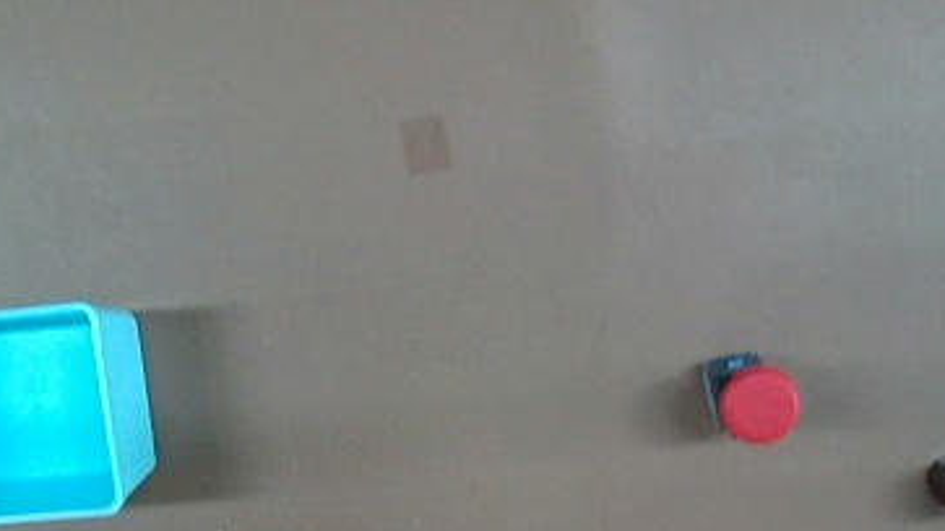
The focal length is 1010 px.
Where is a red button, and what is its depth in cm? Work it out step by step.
Location: (761, 396)
Edge pixels: (719, 406), (800, 406)
Span in pixels = 800 - 719 = 81 px
Actual span ≈ 3.9 cm
Depth = focal length · actual span / span in pixels = 1010 · 3.9 / 81 = 48.6 cm
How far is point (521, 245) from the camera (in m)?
0.56
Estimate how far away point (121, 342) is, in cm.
54.0
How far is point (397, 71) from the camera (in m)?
0.55
